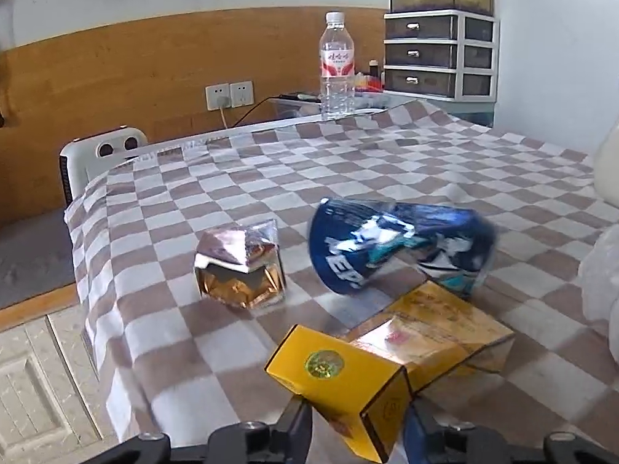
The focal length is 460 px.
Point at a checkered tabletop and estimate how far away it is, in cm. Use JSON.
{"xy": [482, 171], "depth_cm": 53.1}
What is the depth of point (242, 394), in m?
0.201
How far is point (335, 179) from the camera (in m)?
0.500
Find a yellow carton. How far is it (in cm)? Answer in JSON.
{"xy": [340, 374], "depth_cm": 14.0}
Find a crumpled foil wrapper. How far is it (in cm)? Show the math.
Location: (240, 270)
Edge pixels: (195, 275), (280, 260)
Size in the image = sqrt((280 - 195)**2 + (275 - 260)**2) = 86 px
True size ~ 5.1 cm
Depth = focal length * true size / size in the image = 460 * 5.1 / 86 = 27.3 cm
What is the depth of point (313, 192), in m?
0.459
